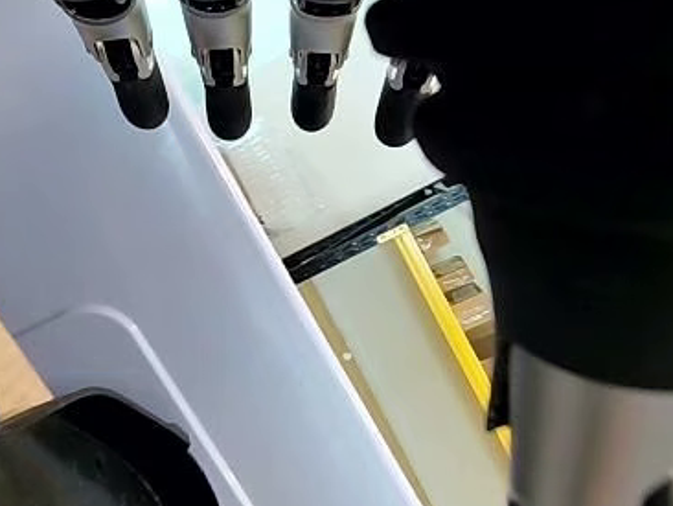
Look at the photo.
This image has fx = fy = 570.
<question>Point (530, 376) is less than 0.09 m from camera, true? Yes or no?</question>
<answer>yes</answer>
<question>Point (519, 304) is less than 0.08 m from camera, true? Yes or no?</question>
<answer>yes</answer>
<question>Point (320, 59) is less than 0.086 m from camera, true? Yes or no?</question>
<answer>no</answer>
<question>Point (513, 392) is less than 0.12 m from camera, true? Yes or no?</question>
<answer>yes</answer>
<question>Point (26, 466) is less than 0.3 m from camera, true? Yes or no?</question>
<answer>yes</answer>
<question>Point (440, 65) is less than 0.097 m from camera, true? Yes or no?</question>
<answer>yes</answer>
